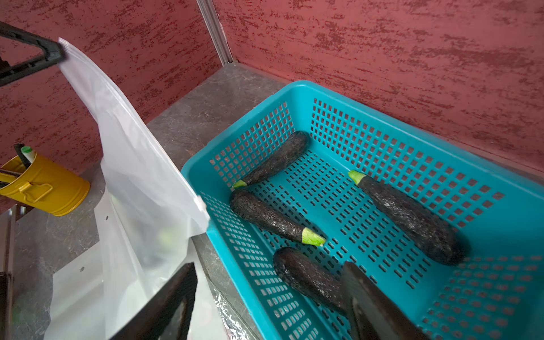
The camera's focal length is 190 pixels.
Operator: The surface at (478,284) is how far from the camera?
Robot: Roughly 18.5 cm from the viewpoint.
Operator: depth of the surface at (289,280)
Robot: About 23.7 cm from the camera.
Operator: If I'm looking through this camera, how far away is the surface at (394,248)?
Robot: 25.9 cm or so.
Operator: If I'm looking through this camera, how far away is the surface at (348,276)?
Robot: It's 8.5 cm away.
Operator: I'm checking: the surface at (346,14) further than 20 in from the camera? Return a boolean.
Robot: False
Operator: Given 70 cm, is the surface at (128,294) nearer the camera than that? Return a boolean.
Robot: True
